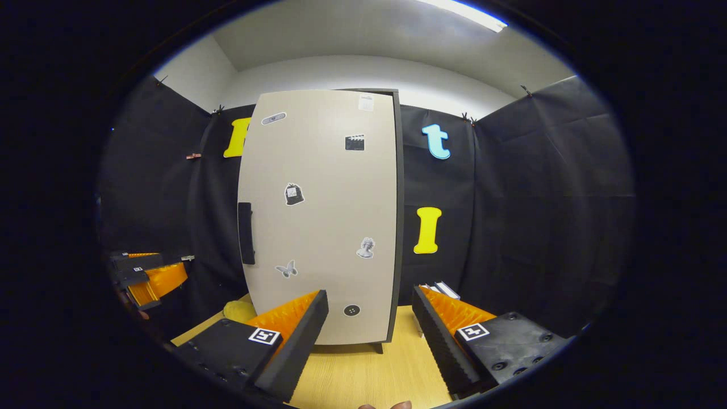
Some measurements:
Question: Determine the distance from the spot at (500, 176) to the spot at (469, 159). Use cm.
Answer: 32.5 cm.

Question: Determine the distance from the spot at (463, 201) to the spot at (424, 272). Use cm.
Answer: 60.6 cm.

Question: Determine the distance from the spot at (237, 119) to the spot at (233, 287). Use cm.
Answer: 108.4 cm.

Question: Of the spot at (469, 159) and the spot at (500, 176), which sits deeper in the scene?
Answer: The spot at (469, 159).

